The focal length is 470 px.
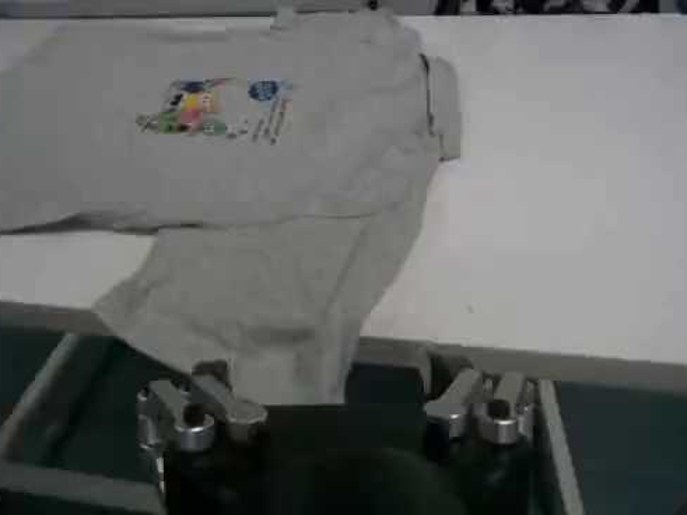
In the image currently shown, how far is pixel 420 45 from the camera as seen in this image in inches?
22.30

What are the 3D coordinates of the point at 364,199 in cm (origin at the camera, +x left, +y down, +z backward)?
(-1.5, -4.4, -35.6)

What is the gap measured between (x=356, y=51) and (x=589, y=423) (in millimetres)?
918

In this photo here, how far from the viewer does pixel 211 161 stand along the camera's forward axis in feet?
1.37

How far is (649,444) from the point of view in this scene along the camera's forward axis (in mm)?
990

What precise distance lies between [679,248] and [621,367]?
11.7cm

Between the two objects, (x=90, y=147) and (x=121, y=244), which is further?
(x=90, y=147)

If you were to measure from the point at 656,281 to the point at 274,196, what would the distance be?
0.890 feet

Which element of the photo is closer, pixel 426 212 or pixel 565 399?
pixel 426 212

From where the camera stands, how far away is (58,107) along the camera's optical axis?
1.684ft

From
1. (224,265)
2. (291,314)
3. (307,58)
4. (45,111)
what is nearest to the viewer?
(291,314)

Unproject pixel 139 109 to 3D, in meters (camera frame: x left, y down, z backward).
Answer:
(0.226, -0.163, -0.501)

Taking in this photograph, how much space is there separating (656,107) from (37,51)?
2.583 feet

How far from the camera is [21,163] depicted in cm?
42.5

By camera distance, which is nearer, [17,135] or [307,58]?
[17,135]

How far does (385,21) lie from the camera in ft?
2.19

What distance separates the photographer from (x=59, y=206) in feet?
1.21

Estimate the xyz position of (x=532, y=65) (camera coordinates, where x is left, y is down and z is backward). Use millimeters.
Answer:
(-221, -226, -557)

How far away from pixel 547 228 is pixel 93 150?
1.352ft

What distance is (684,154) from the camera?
0.41 metres

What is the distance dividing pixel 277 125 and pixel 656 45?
481 millimetres

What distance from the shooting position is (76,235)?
0.35 meters

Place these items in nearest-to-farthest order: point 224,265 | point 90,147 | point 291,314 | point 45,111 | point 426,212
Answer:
point 291,314
point 224,265
point 426,212
point 90,147
point 45,111
